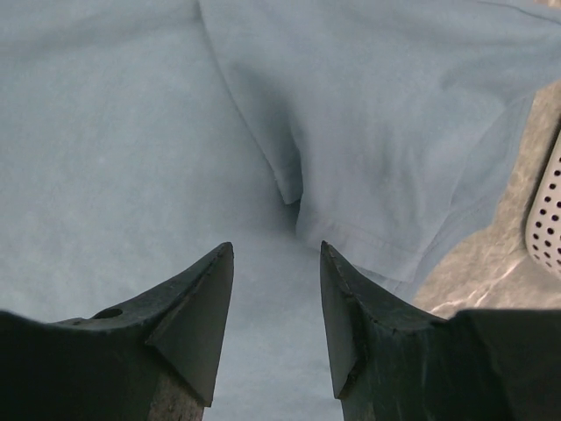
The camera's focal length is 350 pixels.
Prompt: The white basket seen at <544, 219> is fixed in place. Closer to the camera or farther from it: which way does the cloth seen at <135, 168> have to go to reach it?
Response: Farther

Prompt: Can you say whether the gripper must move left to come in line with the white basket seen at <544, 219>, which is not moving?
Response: No

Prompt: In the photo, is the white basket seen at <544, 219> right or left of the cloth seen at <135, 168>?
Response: Right

